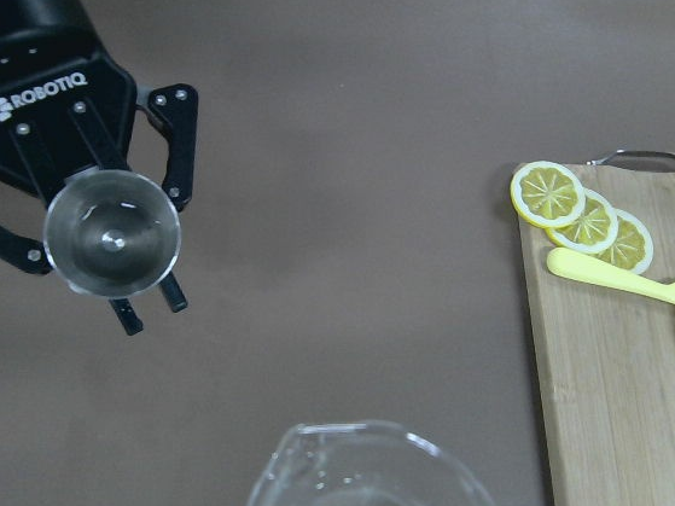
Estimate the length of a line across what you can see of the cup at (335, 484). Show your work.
True span ≈ 15.7 cm
Edge pixels: (255, 484), (479, 484)
Span in the image = 479 − 255 = 224 px
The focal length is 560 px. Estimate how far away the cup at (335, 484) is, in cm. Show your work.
Distance = focal length × true span / span in the image = 560 × 15.7 / 224 = 39.2 cm
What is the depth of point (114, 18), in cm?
48.2
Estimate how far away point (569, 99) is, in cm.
49.9
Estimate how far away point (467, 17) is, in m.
0.518
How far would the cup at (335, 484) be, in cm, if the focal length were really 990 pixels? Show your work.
Distance = focal length × true span / span in the image = 990 × 15.7 / 224 = 69.4 cm
